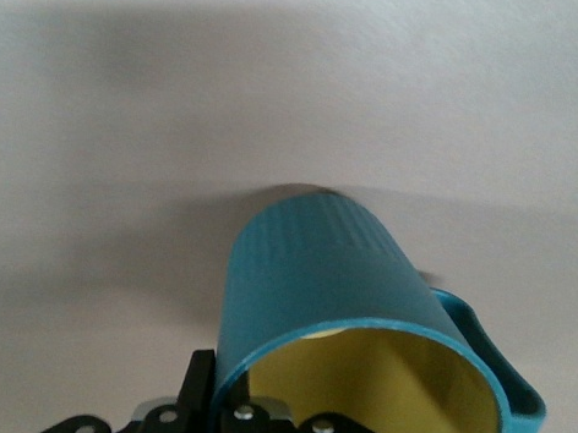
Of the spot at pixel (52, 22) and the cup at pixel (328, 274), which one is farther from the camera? The spot at pixel (52, 22)
